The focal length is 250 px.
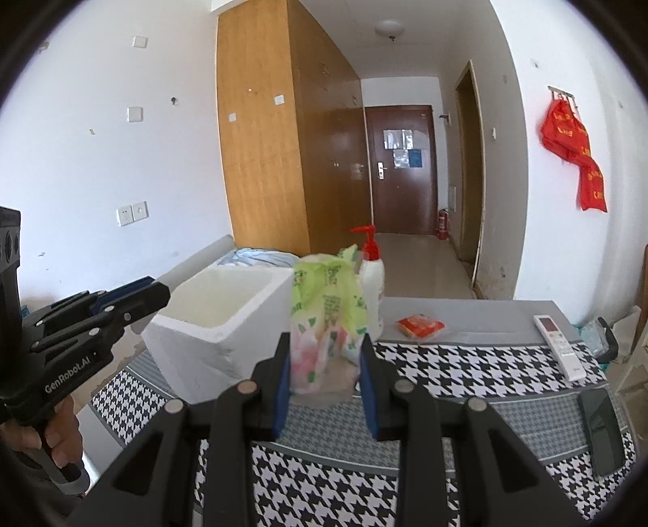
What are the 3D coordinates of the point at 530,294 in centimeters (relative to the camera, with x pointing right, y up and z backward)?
(119.2, -10.5, -106.7)

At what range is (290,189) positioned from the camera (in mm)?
1422

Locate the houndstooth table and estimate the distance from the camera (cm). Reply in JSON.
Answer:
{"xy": [465, 365], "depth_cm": 33.1}

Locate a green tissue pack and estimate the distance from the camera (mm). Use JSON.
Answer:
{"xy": [324, 320], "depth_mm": 108}

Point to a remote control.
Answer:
(560, 344)

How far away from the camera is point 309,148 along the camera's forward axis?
1.430 meters

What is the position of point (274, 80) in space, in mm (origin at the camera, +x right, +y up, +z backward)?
(-300, 1182, -1138)

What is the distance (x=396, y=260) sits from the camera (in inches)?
109.27

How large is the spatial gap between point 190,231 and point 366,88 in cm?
339.5

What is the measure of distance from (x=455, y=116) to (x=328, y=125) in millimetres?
1648

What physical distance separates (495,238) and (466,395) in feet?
5.297

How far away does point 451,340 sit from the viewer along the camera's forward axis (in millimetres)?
391

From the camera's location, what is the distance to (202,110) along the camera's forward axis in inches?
46.97

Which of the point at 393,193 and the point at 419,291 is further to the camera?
the point at 393,193

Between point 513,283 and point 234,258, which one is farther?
point 234,258

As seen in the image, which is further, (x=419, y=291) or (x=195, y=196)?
(x=419, y=291)

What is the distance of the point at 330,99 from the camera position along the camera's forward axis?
1.726 metres

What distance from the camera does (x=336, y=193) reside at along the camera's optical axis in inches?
79.64

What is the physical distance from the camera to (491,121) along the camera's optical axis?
1.185m

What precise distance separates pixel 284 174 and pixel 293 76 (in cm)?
63.6
